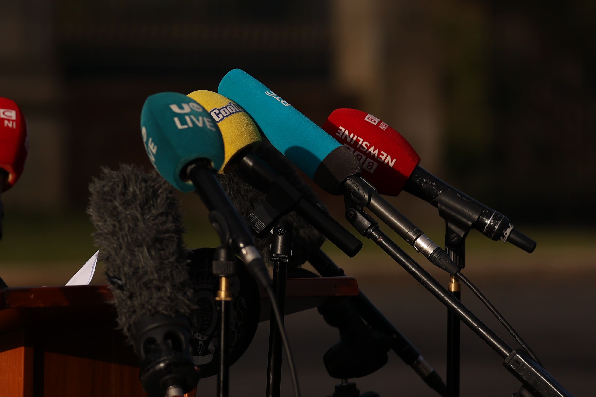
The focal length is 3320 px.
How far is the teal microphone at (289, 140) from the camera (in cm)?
564.8
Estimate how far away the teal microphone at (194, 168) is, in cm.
506.2
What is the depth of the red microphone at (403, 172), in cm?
591.4
